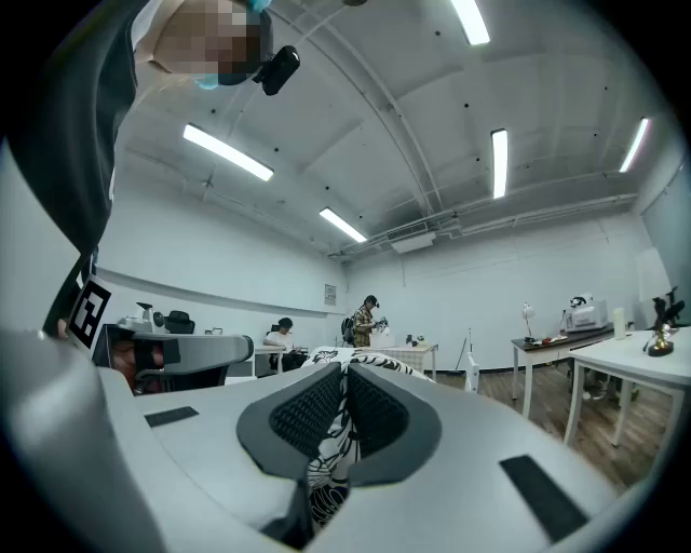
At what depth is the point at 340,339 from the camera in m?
4.50

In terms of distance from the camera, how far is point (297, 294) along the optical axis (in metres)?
3.60

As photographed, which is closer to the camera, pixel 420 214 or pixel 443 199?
pixel 443 199

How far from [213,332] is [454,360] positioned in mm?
4546

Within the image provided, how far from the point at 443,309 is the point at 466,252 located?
138.8 centimetres

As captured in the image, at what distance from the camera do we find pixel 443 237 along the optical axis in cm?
352.6

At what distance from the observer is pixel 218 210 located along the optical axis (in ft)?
7.97

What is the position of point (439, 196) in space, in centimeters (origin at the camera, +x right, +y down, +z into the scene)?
(198.0, -179.6, 293.8)

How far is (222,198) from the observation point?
217.5 centimetres

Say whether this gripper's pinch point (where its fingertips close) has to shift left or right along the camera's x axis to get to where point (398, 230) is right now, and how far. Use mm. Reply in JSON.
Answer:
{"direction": "right", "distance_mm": 1132}

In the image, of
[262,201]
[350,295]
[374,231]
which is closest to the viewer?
[262,201]

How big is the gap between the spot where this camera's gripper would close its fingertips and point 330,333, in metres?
4.40

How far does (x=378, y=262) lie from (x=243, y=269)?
334.6 centimetres

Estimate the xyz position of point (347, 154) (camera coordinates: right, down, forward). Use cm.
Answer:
(1.5, -194.1, 214.4)

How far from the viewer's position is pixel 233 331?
2.46 metres

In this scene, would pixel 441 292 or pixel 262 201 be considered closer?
pixel 262 201

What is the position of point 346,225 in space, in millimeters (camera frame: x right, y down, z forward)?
(-2, -998, 2824)

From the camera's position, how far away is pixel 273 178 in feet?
7.90

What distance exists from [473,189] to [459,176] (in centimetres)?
57.3

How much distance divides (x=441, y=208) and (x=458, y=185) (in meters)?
0.64

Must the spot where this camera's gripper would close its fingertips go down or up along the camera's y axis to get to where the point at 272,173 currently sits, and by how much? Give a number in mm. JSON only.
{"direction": "up", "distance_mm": 1418}

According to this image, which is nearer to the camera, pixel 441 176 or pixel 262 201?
pixel 441 176

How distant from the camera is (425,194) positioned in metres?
2.63

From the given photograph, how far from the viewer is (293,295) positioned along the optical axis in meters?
3.50

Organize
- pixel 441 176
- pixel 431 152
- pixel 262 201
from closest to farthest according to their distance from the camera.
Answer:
pixel 431 152 → pixel 441 176 → pixel 262 201

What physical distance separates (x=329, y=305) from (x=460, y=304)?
3151 millimetres

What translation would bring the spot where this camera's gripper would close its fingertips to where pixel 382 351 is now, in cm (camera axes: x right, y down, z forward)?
(49.8, 89.5, 195.7)
